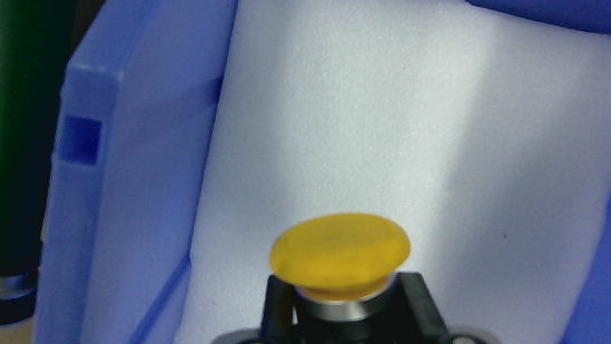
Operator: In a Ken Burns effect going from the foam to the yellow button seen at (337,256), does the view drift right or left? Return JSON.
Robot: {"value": "left"}
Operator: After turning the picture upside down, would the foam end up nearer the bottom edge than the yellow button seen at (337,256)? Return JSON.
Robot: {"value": "yes"}
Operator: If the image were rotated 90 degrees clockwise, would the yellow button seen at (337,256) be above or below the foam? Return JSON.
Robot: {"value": "above"}
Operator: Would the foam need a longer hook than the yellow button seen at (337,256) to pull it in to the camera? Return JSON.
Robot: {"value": "yes"}
